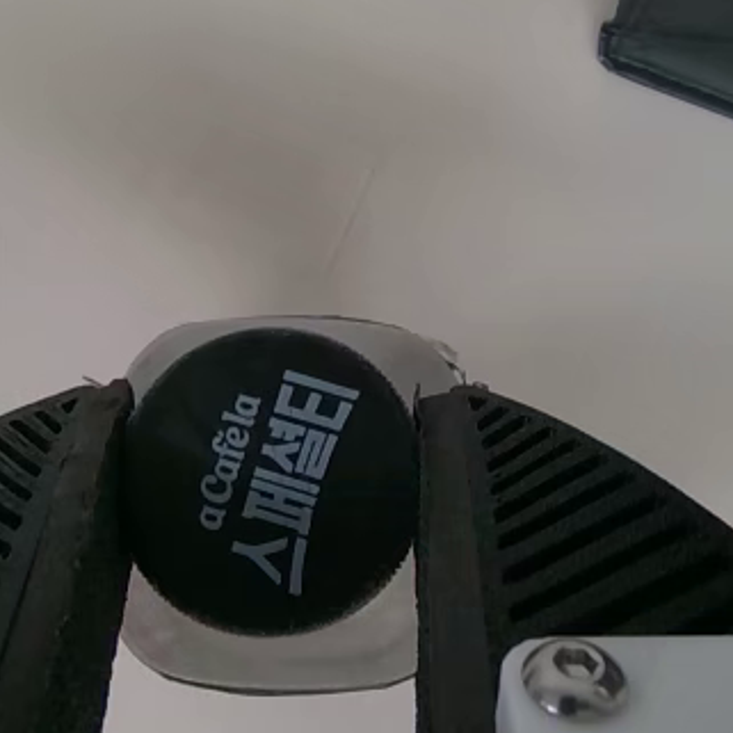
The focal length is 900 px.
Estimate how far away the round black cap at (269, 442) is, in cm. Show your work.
True size ≈ 3.7 cm
Endpoints: (269, 329), (269, 633)
Size in pixels = 633 - 329 = 304 px
Depth = focal length × true size / size in pixels = 900 × 3.7 / 304 = 11.0 cm
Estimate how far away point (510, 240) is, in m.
0.323
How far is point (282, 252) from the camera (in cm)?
32.3
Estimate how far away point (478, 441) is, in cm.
10.4
